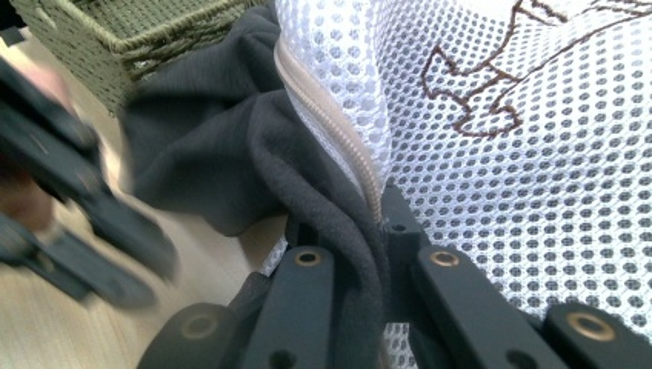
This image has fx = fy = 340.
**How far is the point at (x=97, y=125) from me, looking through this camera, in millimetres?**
315 millimetres

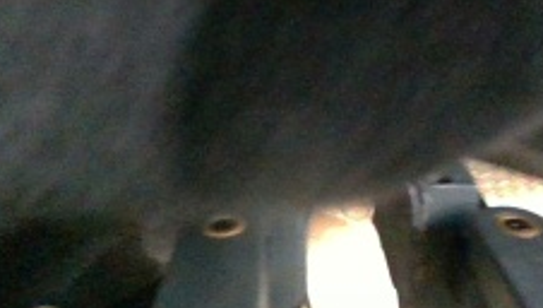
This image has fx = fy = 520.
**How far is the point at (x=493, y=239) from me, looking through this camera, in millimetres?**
71 millimetres

